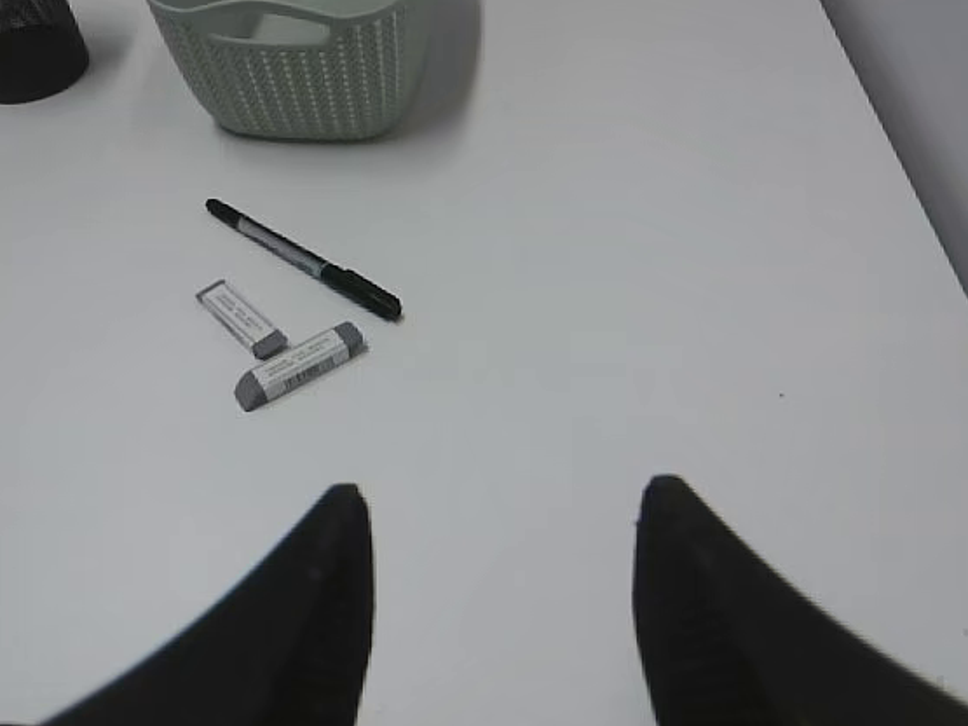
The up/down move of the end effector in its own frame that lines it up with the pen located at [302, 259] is 64 mm down.
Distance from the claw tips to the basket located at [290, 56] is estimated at 413 mm.
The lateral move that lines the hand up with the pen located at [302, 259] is 104 mm left.
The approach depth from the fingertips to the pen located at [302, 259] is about 341 mm.
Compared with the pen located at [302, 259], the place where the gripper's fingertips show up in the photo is lower.
